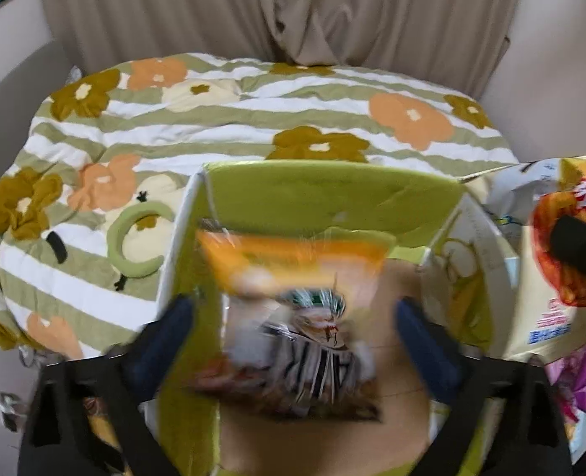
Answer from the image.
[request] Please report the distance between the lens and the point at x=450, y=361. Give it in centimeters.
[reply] That's 6.9 centimeters.
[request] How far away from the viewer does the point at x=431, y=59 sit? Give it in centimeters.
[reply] 81.9 centimeters.
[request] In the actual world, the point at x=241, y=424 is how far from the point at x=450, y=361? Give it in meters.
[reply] Roughly 0.194 meters in a straight line.
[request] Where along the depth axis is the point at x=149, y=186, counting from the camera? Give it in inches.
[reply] It's about 20.9 inches away.
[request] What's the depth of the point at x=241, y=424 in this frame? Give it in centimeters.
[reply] Estimated at 18.2 centimeters.
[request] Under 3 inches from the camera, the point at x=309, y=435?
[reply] No
